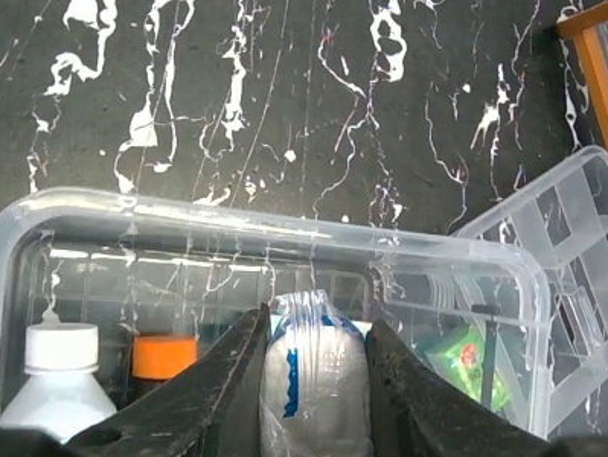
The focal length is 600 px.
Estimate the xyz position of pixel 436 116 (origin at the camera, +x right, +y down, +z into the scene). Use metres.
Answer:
(0.084, -0.070, 0.378)

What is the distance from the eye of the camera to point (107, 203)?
0.17 meters

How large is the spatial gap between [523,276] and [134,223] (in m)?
0.16

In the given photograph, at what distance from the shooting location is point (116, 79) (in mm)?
296

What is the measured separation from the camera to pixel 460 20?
39.0cm

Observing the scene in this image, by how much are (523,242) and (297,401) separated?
0.32 meters

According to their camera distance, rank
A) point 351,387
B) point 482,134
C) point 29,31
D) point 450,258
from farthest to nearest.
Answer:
point 482,134, point 29,31, point 450,258, point 351,387

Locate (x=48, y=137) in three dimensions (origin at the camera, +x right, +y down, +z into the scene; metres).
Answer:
(-0.118, -0.042, 0.282)

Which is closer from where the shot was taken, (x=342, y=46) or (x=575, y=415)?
(x=342, y=46)

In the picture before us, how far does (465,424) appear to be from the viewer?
0.266 feet

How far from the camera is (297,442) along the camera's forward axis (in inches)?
4.71

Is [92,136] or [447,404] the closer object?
[447,404]

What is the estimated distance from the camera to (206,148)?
314 mm

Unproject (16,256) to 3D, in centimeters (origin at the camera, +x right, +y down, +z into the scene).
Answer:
(-8.0, 0.8, 16.8)

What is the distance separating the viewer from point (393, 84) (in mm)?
365

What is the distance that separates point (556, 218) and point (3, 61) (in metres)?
0.35

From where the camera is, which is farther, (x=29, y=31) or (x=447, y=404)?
(x=29, y=31)

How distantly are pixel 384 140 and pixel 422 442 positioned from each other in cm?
30.1

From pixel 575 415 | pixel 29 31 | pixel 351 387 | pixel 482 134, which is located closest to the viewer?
pixel 351 387

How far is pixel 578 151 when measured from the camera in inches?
15.73

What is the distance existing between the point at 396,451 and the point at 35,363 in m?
0.21

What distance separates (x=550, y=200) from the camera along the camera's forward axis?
1.357 ft

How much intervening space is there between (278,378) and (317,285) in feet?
0.77
